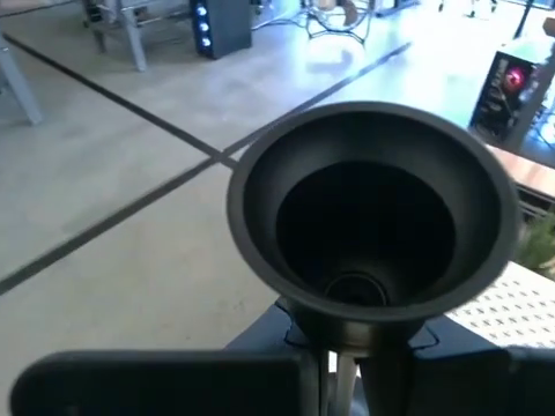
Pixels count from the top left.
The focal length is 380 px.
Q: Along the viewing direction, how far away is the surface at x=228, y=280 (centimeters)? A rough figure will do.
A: It's 143 centimeters away.
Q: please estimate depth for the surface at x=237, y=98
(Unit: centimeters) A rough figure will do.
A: Its depth is about 251 centimeters.
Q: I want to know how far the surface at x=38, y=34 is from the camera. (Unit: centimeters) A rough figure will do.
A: Roughly 352 centimeters from the viewpoint.
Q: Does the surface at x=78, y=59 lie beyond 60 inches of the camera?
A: yes
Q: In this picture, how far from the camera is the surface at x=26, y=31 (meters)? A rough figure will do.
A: The depth is 3.55 meters.
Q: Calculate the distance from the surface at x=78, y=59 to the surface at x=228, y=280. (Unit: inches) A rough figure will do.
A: Around 101 inches, point to point.
